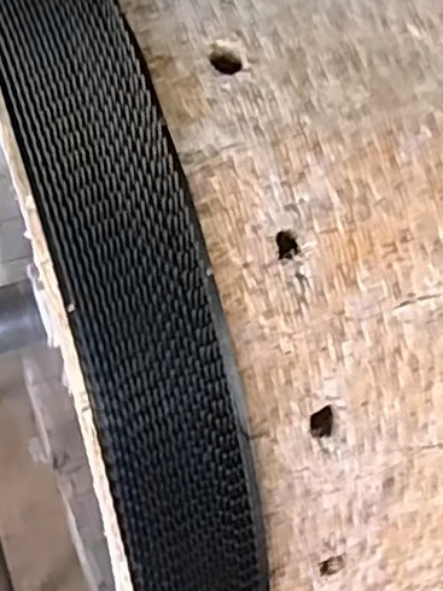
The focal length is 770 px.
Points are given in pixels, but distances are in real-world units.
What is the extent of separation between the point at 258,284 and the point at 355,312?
0.050 m

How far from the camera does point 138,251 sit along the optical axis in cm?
32.6

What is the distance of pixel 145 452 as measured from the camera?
0.330 metres

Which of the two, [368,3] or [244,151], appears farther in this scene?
[368,3]

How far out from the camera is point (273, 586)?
0.396m

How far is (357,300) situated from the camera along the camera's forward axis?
1.190ft

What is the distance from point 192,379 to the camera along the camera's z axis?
0.335 metres

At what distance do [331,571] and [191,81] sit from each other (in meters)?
0.260

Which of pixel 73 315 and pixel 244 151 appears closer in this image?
pixel 73 315

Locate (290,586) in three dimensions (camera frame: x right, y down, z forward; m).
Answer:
(0.035, 0.149, 0.401)

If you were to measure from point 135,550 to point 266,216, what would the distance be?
160 millimetres

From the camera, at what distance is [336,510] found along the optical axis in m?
0.387

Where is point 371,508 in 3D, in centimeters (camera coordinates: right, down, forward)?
(7.4, 10.7, 39.5)

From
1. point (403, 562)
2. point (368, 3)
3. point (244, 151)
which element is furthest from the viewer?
point (403, 562)

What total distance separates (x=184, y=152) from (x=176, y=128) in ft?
0.040

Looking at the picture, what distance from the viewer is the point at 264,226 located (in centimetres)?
34.9

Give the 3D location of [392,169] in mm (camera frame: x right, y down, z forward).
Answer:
(80, -59, 369)

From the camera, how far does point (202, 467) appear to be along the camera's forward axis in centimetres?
34.2

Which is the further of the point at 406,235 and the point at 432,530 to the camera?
the point at 432,530

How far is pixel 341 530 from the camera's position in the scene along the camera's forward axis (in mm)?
394

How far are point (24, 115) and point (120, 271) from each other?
7.7cm

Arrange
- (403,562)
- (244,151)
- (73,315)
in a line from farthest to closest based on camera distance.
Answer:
(403,562) → (244,151) → (73,315)

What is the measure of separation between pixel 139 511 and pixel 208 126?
17.5 centimetres
